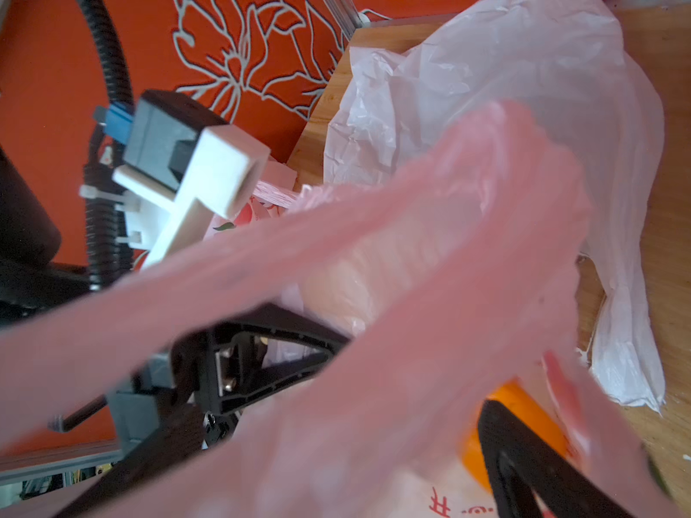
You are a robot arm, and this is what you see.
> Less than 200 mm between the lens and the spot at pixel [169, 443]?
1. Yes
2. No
1.
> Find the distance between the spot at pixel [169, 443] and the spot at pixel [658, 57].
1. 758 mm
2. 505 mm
2.
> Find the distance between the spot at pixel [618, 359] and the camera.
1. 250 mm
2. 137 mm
1.
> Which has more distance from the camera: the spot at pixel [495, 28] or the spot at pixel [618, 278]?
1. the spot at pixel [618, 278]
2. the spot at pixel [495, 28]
2.
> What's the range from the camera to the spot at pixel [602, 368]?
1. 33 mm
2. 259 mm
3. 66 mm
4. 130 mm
2.
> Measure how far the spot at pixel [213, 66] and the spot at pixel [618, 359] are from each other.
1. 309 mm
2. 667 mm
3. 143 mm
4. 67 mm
2.
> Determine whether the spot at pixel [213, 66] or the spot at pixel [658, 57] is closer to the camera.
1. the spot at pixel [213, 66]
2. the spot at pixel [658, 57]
2.
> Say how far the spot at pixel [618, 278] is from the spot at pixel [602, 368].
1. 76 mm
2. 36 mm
1.
